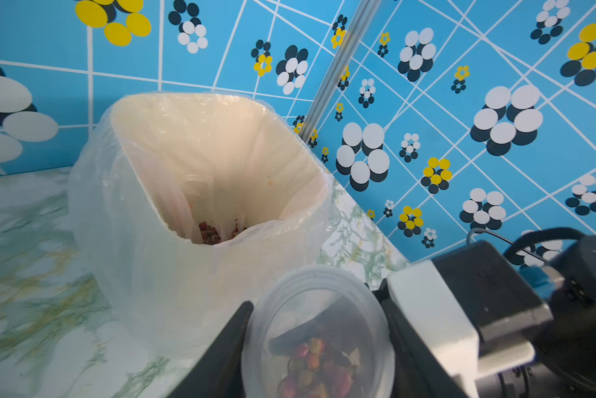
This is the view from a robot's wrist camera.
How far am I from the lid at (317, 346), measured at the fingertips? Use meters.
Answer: 0.012 meters.
